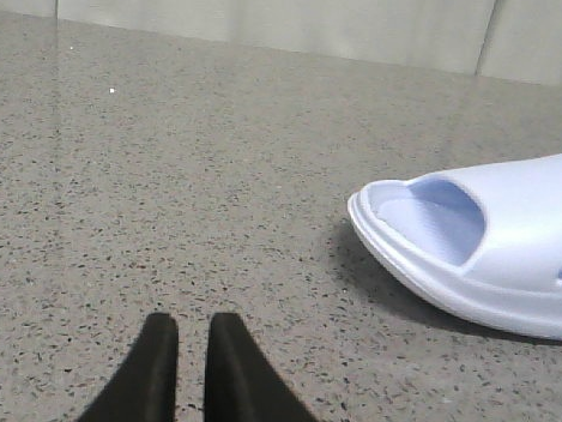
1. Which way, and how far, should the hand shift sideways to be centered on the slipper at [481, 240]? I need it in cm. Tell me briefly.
Should be 12.0 centimeters right.
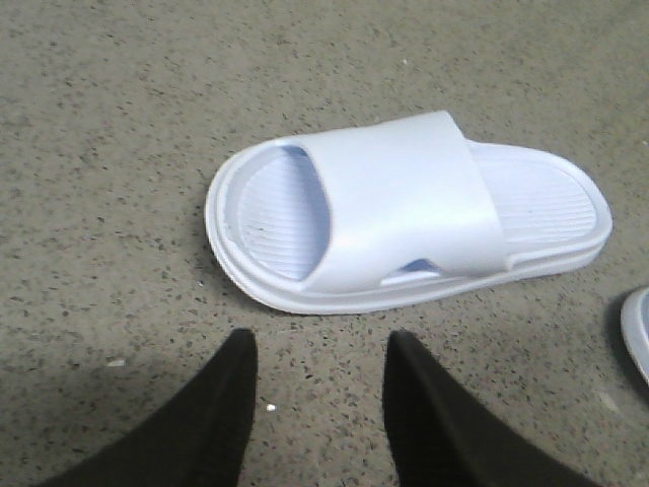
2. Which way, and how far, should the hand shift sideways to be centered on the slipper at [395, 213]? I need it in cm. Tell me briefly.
Should be 3.3 centimeters right.
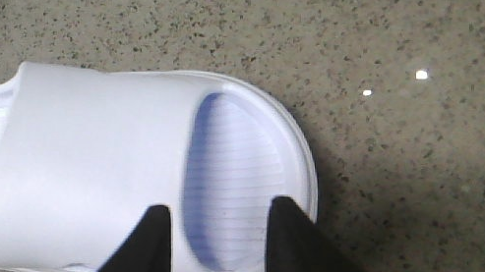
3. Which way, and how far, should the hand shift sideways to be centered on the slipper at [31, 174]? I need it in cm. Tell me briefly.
Should be 7.2 centimeters left.
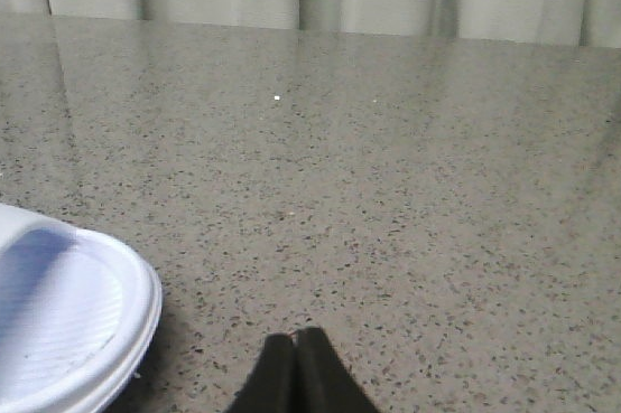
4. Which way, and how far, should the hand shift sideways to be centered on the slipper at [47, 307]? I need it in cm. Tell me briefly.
Should be 8.2 centimeters left.
